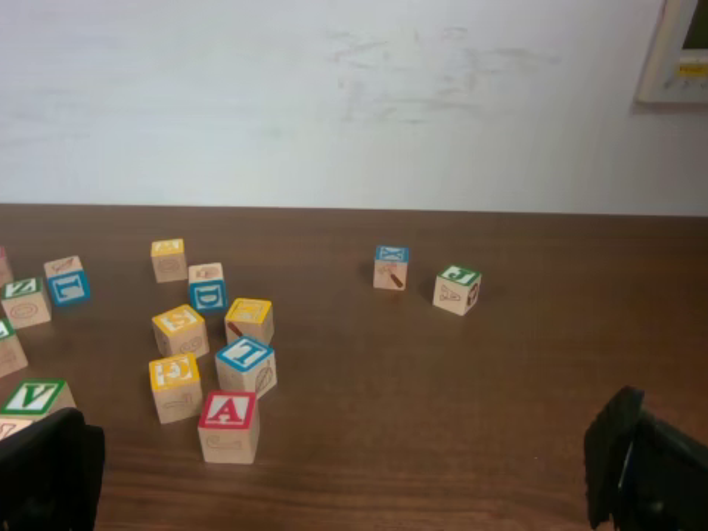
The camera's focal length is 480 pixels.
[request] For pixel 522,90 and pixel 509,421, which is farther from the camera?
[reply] That would be pixel 522,90.
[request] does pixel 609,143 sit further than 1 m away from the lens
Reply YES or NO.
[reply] NO
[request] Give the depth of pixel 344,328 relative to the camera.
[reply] 0.409 m.
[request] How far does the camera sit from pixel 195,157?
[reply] Depth: 0.596 m.
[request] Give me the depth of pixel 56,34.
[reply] Estimated at 0.520 m.
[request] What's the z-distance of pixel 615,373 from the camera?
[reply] I'd estimate 0.373 m.
